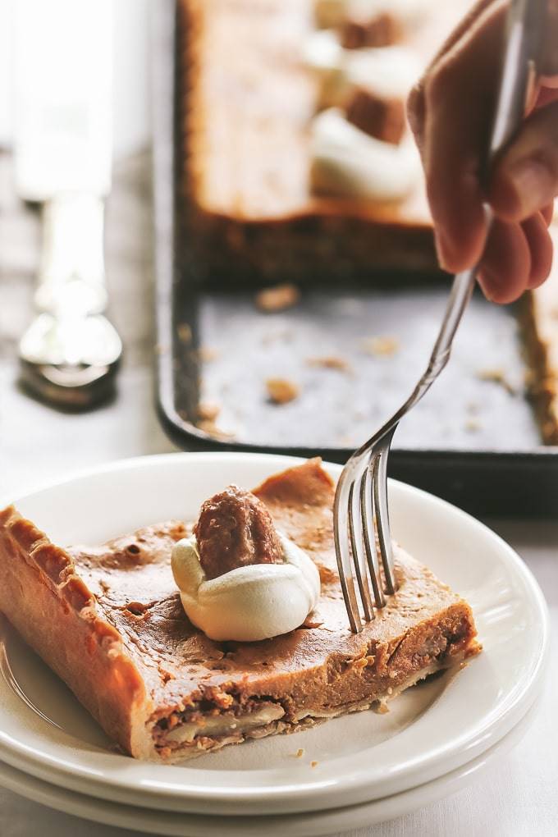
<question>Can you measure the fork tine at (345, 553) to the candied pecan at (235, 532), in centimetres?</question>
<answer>It's about 3.2 centimetres.</answer>
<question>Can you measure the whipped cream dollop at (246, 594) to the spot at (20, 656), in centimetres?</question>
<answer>It's about 6.3 centimetres.</answer>
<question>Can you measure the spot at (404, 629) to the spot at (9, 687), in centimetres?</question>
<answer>It's about 10.1 centimetres.</answer>
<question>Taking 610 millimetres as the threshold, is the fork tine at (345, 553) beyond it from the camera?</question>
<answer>no</answer>
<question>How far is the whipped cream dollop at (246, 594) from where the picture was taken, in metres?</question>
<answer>About 0.414 metres from the camera.</answer>
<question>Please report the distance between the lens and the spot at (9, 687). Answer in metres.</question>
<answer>The spot at (9, 687) sits about 0.418 metres away.</answer>
